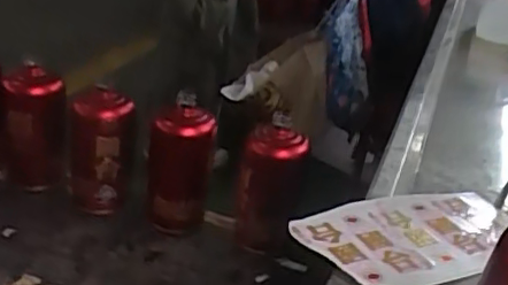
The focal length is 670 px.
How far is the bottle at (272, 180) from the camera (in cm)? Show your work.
Endpoints: (283, 126), (252, 250)
Physical size ≈ 16.7 cm
Apparent size = √((283 − 252)² + (250 − 126)²) = 128 px
Distance = focal length × physical size ÷ apparent size = 670 × 16.7 ÷ 128 = 87.4 cm
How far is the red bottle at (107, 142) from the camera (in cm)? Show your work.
Endpoints: (102, 86), (102, 215)
Physical size ≈ 17.3 cm
Apparent size = 215 − 86 = 129 px
Distance = focal length × physical size ÷ apparent size = 670 × 17.3 ÷ 129 = 89.9 cm
